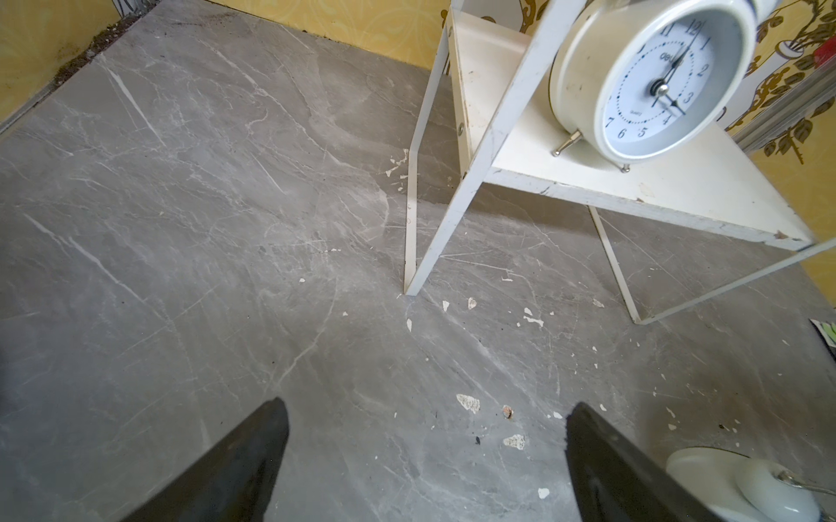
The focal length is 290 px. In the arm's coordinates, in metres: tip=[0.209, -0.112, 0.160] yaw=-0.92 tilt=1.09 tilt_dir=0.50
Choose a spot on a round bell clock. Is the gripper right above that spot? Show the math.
Round bell clock: at (651, 62)
Spot straight below the gripper: (363, 443)
Gap right in the picture ≈ 0.102 m
Gap up in the picture ≈ 0.146 m
Picture right, in the arm's axes = (cos(yaw), sin(yaw)) = (cos(-0.92), sin(-0.92)) = (0.606, -0.796)
Picture up, in the arm's axes = (-sin(yaw), cos(yaw)) = (0.796, 0.606)
Move = gap right × picture right + gap up × picture up = 0.102 × (0.606, -0.796) + 0.146 × (0.796, 0.606) = (0.178, 0.007) m
Goal = tip + move = (0.209, -0.112) + (0.178, 0.007) = (0.387, -0.105) m
Length of the move = √(0.178² + 0.007²) = 0.178 m
Lined up (within 0.02 m)? 0.178 ≥ 0.02, so no
